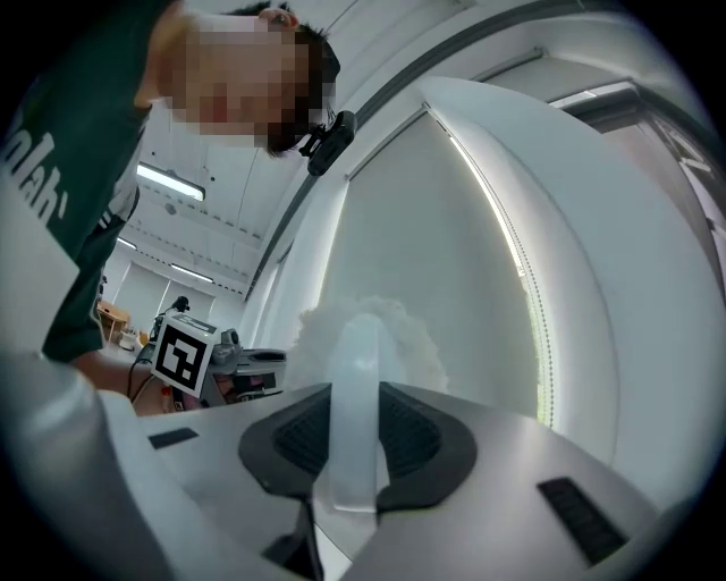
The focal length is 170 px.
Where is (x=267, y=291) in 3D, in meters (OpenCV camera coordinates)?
(-1.305, -0.031, 2.200)

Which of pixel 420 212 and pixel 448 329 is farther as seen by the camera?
pixel 420 212

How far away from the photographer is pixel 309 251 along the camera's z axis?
83.8 centimetres

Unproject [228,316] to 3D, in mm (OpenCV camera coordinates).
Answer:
(-4329, 740, 4754)

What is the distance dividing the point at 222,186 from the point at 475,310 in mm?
2623

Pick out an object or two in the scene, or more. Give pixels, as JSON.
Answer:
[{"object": "white plastic handle", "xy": [354, 390]}]

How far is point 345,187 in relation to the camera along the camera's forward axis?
3.712 ft

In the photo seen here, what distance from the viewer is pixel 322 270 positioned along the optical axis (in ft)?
2.785

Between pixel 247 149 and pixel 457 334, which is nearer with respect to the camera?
pixel 457 334

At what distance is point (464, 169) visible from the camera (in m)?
0.366

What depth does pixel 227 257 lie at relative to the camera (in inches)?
118.40

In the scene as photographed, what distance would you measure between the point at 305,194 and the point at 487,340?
6.072 feet

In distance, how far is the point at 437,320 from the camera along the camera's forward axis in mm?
307

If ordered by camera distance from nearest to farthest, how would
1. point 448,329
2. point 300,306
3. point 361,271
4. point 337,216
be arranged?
point 448,329 → point 361,271 → point 300,306 → point 337,216

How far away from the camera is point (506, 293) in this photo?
223 millimetres

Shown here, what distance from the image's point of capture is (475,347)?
0.234 meters

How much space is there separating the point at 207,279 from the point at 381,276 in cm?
485.4

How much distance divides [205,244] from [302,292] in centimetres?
348.6
